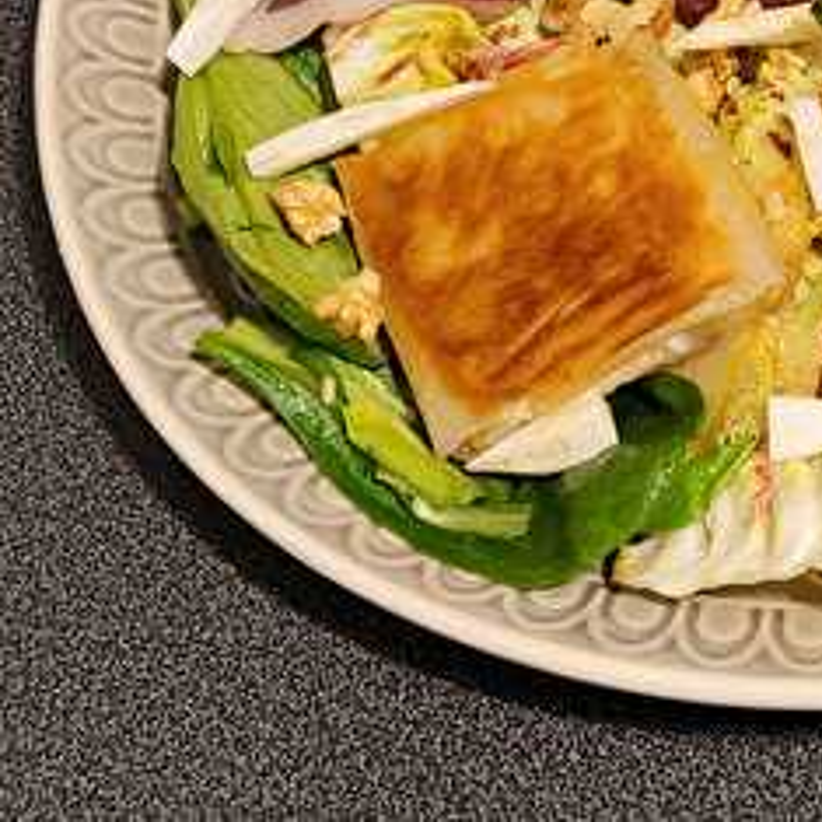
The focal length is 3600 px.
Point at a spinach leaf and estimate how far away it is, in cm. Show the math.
Location: (554, 505)
Edge pixels: (197, 351), (708, 505)
Apparent size = √((708 − 197)² + (505 − 351)²) = 534 px
Actual size ≈ 9.6 cm
Distance from the camera = focal length × actual size ÷ apparent size = 3600 × 9.6 ÷ 534 = 64.7 cm
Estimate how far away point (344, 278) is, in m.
0.684
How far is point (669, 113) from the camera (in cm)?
67.6
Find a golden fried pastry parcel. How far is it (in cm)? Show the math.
Location: (554, 236)
Edge pixels: (390, 323), (729, 152)
Apparent size = √((729 − 390)² + (323 − 152)²) = 380 px
Actual size ≈ 7.0 cm
Distance from the camera = focal length × actual size ÷ apparent size = 3600 × 7.0 ÷ 380 = 66.3 cm
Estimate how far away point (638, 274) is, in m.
0.650
